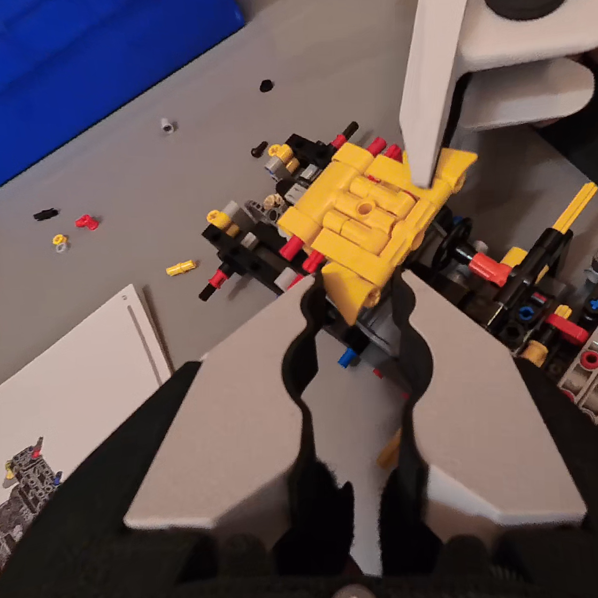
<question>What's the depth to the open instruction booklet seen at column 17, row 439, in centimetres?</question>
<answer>It's roughly 26 centimetres from the lens.</answer>
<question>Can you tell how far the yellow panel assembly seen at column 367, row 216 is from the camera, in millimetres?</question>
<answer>It's roughly 143 millimetres from the lens.</answer>
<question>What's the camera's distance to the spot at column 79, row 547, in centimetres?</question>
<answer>Depth: 6 centimetres.</answer>
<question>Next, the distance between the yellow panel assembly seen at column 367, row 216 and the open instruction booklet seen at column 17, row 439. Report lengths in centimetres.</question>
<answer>Looks like 23 centimetres.</answer>
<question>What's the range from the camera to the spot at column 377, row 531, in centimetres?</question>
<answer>Looks like 16 centimetres.</answer>
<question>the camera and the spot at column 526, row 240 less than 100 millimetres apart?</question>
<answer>nope</answer>
